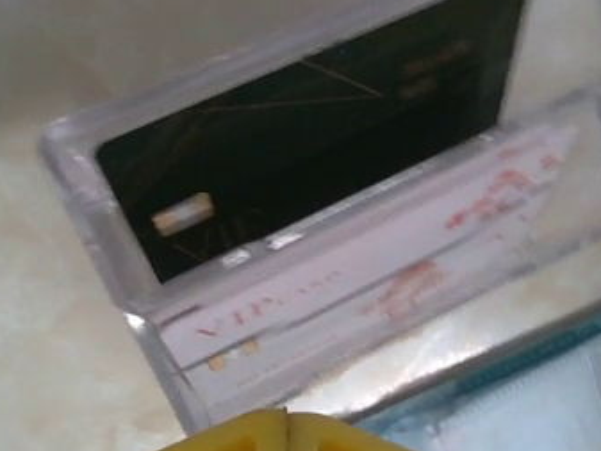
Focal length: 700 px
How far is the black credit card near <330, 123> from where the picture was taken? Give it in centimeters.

It's 13cm away.

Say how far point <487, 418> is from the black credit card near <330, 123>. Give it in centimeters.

11cm or so.

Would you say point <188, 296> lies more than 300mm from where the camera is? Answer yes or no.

No.

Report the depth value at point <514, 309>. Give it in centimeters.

Its depth is about 20cm.

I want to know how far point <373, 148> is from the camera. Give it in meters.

Point <373, 148> sits about 0.14m away.

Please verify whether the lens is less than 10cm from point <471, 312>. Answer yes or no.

No.

